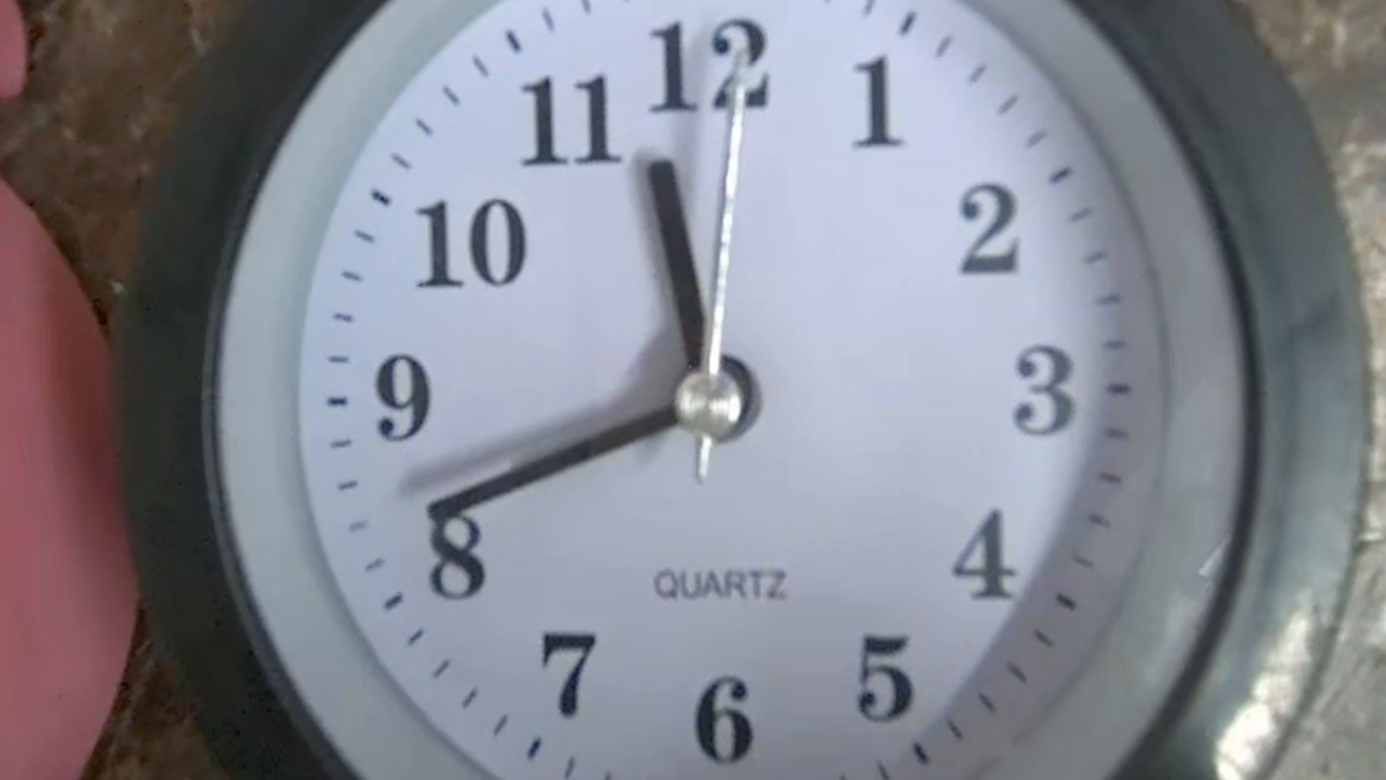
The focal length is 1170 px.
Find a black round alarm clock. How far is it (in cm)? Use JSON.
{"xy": [744, 317], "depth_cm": 11.0}
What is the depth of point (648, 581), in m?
0.112
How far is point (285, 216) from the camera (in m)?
0.107
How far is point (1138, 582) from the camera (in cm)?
10.2
